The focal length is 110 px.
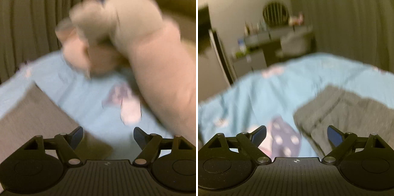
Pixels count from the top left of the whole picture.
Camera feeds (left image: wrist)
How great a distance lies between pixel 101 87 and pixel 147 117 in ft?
0.441

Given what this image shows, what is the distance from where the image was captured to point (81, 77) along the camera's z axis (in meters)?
0.319

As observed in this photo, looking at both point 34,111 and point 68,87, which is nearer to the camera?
point 34,111

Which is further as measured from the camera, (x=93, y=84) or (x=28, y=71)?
(x=28, y=71)

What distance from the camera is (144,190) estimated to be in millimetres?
32

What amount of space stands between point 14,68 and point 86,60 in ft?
3.113

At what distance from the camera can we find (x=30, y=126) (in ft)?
0.602

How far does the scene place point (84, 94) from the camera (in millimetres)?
268

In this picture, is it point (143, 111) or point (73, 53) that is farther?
point (73, 53)

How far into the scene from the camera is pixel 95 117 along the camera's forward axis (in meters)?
0.220

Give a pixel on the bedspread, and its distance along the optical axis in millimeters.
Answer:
(82,99), 256 millimeters

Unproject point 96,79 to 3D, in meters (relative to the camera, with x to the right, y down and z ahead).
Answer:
(-0.003, -0.051, 0.309)

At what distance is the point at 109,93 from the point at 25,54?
3.242ft

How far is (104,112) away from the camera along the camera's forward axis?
230 millimetres

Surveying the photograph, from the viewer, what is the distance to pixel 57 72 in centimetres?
34.5

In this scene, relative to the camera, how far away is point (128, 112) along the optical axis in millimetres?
224

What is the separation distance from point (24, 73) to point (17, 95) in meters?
0.138

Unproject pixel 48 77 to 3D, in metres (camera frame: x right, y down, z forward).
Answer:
(-0.155, -0.066, 0.326)
